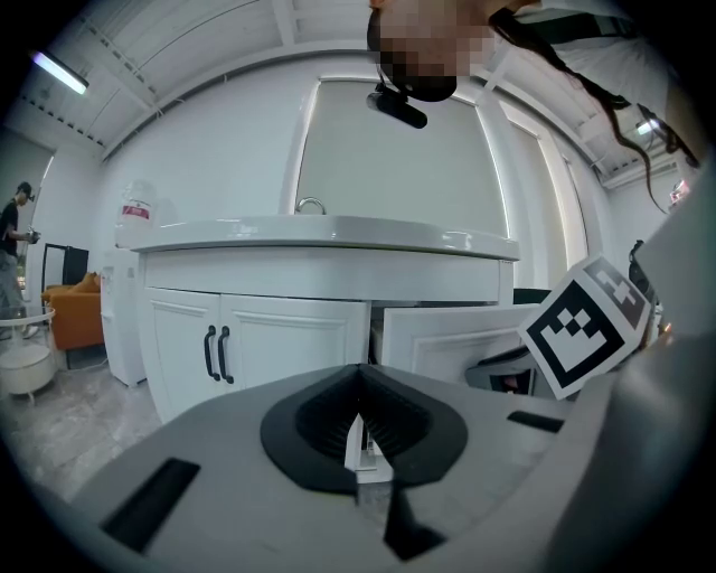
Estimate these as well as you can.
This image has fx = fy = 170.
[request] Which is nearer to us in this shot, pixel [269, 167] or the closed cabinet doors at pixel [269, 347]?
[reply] The closed cabinet doors at pixel [269, 347] is closest.
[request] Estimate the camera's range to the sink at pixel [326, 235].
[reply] The sink at pixel [326, 235] sits about 27.1 centimetres away.
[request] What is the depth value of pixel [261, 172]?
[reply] Around 75.4 centimetres.
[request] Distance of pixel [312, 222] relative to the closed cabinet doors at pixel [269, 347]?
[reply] It's about 24.1 centimetres.
